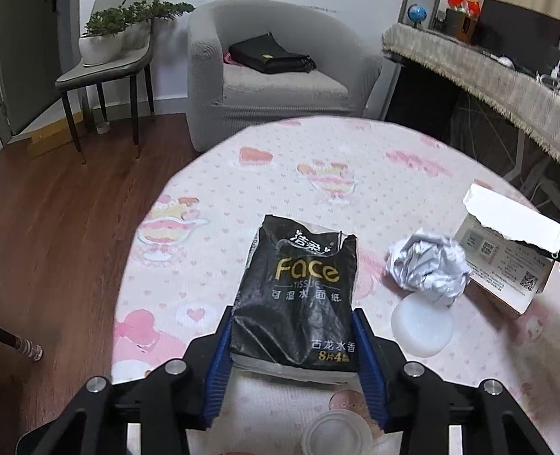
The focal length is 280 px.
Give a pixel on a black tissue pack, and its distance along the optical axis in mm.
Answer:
(298,287), 114 mm

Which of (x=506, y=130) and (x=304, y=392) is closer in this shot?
(x=304, y=392)

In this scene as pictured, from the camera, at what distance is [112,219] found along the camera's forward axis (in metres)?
0.862

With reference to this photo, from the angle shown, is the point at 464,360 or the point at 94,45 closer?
the point at 464,360

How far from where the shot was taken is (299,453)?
9.4cm

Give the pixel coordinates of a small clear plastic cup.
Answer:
[337, 441]

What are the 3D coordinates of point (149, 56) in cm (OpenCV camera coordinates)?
(-59.7, -77.8, 100.6)

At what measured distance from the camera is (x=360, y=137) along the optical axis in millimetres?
306

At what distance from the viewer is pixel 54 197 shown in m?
0.903

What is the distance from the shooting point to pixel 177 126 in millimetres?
1341

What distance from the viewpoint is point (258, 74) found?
95.5 centimetres

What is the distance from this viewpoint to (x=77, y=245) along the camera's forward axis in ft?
2.499

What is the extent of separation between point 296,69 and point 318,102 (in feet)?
0.727

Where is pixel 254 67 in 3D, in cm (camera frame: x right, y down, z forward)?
(-10.7, -64.5, 100.1)

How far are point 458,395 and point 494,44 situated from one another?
6.547 ft

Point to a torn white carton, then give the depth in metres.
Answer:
(505, 255), 0.141 metres

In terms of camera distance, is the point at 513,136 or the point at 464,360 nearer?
the point at 464,360

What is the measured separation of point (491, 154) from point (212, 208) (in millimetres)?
1550

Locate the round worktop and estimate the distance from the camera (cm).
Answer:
(250, 196), 20.9 cm

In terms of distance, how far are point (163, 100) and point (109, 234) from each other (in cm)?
93.8

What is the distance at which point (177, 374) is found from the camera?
7.0 centimetres

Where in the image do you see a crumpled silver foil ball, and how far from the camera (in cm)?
(429, 267), 13.6 cm

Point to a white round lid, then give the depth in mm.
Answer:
(422,329), 135 mm
